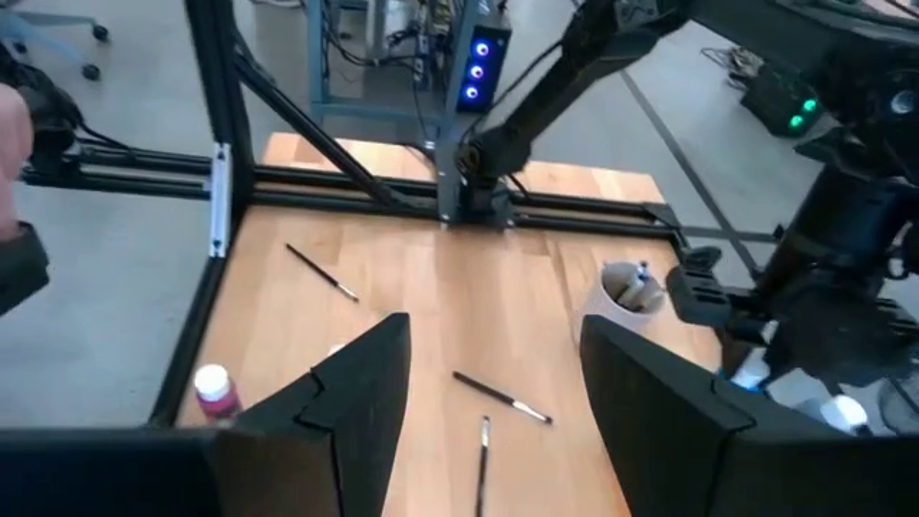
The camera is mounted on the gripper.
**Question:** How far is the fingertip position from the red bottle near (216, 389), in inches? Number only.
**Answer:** 15.7

